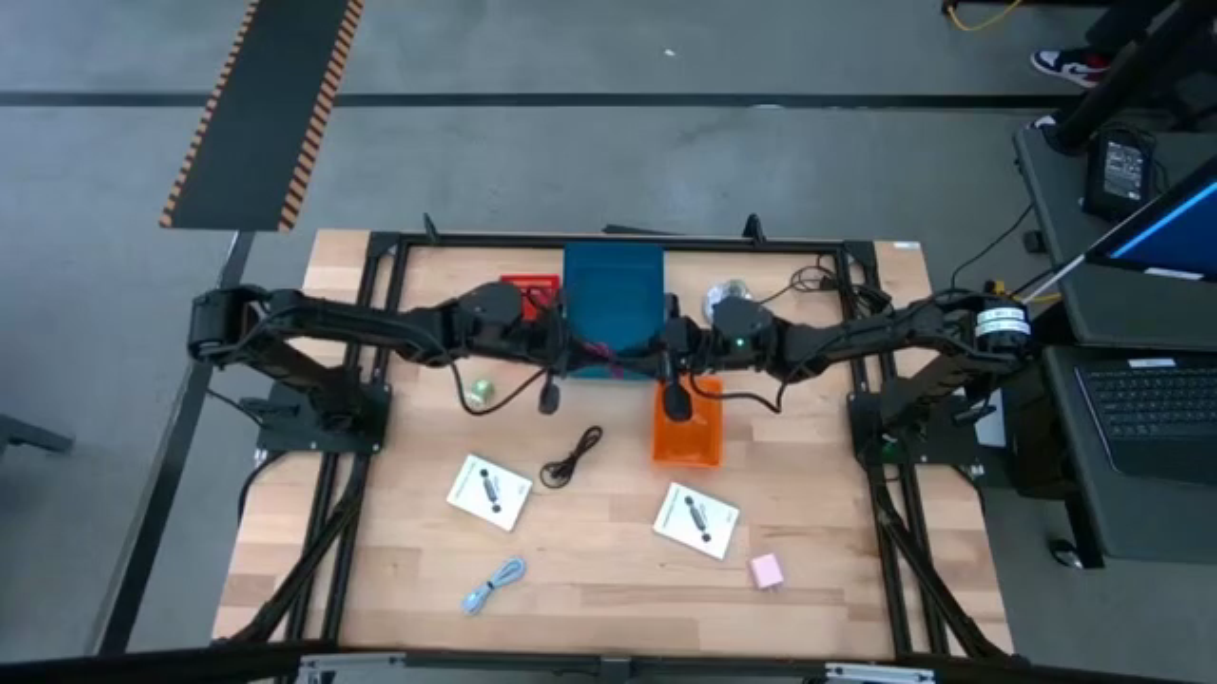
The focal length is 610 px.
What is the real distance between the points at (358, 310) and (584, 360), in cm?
30.4
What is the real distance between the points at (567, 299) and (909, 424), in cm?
54.8
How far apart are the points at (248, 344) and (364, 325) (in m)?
0.126
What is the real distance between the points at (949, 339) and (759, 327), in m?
0.215
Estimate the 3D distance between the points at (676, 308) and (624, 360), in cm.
10.7
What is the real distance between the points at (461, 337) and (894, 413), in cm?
63.7
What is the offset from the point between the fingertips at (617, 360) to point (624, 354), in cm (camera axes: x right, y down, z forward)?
1.1, -0.9, -0.7
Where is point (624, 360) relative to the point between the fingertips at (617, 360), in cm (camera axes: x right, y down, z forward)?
1.1, 0.0, -1.2
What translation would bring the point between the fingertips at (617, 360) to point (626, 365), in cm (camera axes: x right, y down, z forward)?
1.4, 0.8, -1.1
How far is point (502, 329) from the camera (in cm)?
77.7
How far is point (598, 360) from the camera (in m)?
0.868
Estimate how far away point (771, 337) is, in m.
0.825
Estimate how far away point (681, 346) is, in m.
0.807
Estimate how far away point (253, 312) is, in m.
0.743
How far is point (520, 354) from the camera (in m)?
0.830
